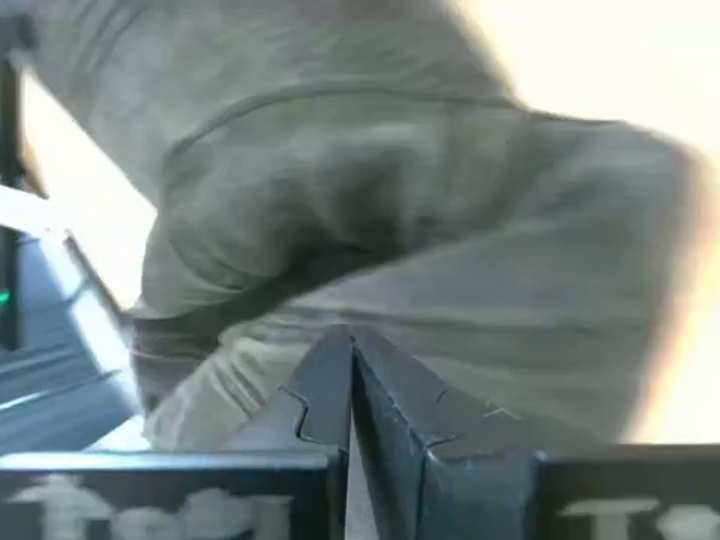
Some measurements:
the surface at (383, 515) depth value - 3 in
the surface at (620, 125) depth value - 5 in
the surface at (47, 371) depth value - 101 in
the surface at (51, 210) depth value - 16 in
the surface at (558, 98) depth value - 5 in
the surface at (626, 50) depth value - 5 in
